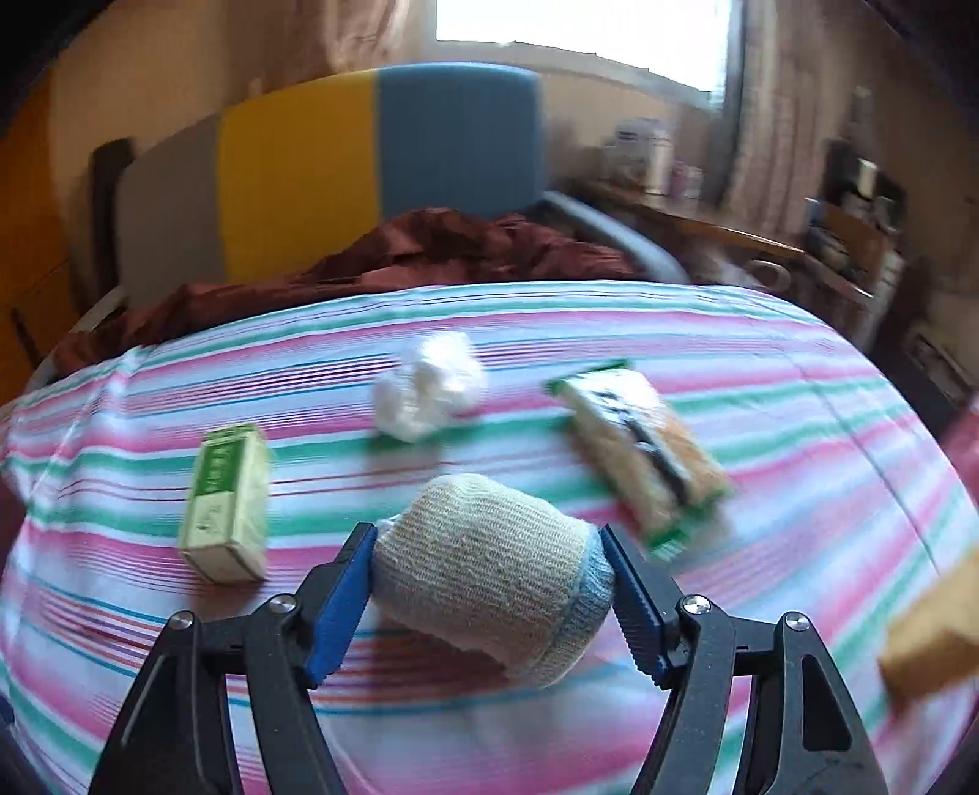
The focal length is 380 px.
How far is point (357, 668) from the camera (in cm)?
10.6
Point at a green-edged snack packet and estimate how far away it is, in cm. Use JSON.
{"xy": [643, 449], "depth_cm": 15.9}
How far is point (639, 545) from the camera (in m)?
0.14
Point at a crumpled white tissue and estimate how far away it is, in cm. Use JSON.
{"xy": [428, 384], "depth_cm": 17.9}
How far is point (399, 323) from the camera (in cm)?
27.3
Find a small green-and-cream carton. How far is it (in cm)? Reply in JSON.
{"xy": [226, 504], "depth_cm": 11.9}
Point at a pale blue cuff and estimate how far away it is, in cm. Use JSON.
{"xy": [584, 610], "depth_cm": 8.8}
